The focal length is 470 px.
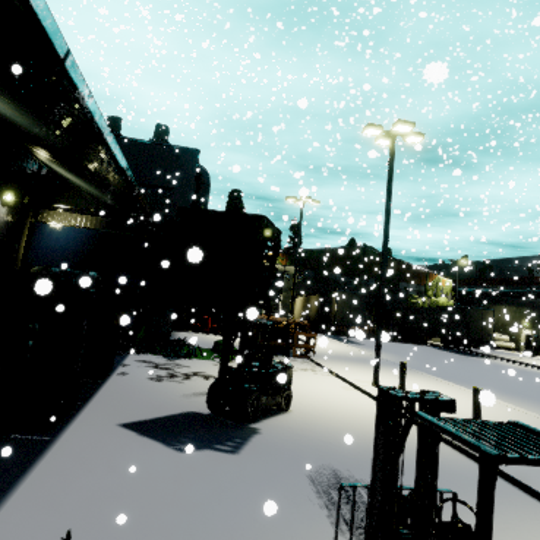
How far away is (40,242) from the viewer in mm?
23469

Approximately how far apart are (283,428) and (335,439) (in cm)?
123

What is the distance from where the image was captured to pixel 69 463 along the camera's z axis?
25.9 feet

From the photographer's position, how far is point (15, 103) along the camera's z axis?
9.73 meters

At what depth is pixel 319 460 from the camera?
31.1ft

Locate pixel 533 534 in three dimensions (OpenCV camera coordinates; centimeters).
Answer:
(381, 373, 740)

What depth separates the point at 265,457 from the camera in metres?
9.28

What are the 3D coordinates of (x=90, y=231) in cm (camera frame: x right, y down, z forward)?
(-913, -208, 2387)

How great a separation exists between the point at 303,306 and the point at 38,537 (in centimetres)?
4518

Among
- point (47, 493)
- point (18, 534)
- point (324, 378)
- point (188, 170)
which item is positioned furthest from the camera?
point (188, 170)

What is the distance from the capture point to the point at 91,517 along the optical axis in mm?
6308

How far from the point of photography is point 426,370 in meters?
27.1

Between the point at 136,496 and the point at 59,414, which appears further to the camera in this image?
the point at 59,414

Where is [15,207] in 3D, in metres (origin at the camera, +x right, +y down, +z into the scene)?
(-11.36, -2.93, 20.87)

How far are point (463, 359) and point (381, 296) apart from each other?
2357cm

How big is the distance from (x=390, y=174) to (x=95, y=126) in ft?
42.3

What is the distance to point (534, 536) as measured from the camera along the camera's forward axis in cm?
735

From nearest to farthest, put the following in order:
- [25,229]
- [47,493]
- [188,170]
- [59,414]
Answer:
[47,493] < [59,414] < [25,229] < [188,170]

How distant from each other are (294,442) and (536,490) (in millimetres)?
4543

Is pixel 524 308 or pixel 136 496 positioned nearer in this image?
pixel 136 496

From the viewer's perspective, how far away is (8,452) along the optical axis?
19.6 ft

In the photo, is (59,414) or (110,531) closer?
(110,531)

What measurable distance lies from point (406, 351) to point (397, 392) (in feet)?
117
